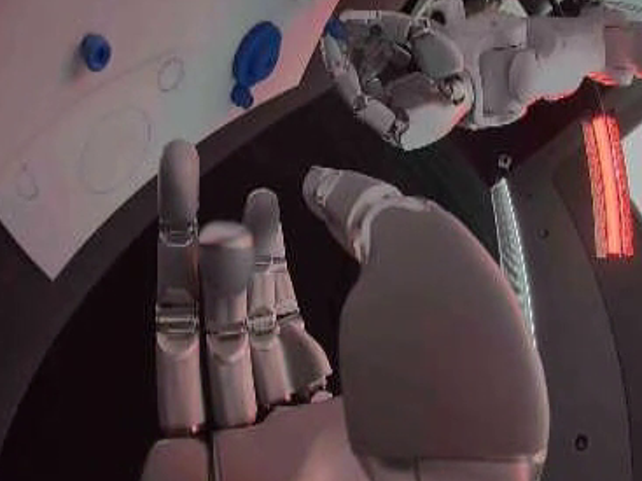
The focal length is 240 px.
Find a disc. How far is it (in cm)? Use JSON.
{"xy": [256, 53], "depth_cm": 18.4}
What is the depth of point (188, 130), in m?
0.189
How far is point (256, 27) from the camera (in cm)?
16.8
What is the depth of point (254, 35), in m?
0.169
